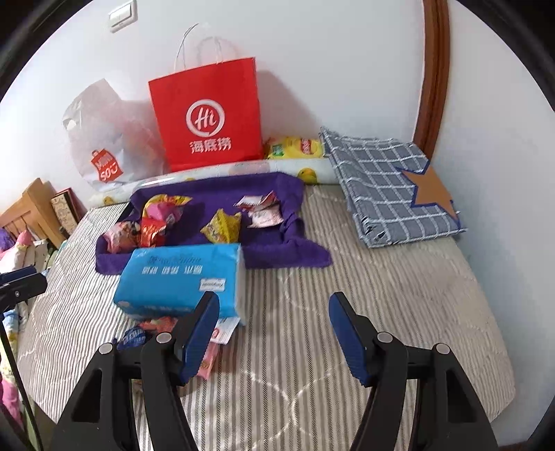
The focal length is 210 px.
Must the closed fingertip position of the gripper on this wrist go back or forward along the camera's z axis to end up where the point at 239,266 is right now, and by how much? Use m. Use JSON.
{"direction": "forward", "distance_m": 0.101}

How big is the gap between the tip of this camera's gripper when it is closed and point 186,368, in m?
0.074

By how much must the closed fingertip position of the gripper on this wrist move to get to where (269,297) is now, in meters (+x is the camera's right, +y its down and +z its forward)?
(-0.007, 0.033, 0.132)

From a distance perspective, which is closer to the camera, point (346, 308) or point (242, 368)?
point (346, 308)

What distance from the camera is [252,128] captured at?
392 mm

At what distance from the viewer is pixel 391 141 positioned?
0.444 m

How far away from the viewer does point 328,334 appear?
0.221m

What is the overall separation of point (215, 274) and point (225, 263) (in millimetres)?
17

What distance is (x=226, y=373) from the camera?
0.628 ft

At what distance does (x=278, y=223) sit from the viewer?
33.7 cm

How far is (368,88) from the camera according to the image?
1.328ft

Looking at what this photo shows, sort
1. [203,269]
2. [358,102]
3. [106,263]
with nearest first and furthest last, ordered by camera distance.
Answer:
[203,269], [106,263], [358,102]

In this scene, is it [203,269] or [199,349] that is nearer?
[199,349]

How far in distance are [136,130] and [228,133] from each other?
0.237m

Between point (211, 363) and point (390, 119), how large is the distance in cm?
66.4

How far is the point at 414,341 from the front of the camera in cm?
19.9

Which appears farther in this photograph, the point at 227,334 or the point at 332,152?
the point at 332,152

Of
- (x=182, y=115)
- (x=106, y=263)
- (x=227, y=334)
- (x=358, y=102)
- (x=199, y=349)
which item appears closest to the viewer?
(x=199, y=349)

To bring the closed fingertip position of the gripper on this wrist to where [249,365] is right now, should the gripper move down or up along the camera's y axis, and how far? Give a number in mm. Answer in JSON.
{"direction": "down", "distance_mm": 94}

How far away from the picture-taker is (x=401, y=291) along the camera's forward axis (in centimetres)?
25.4

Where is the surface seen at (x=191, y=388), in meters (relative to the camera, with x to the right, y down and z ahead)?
(-0.089, 0.158, 0.177)

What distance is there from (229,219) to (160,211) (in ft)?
0.386

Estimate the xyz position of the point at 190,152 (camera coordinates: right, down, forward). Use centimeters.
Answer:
(-19.2, -20.2, 43.1)

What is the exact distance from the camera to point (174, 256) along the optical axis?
0.233m

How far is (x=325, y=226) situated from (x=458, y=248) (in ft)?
0.923

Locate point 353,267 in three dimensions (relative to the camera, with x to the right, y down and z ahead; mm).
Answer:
(112, 37, 287)
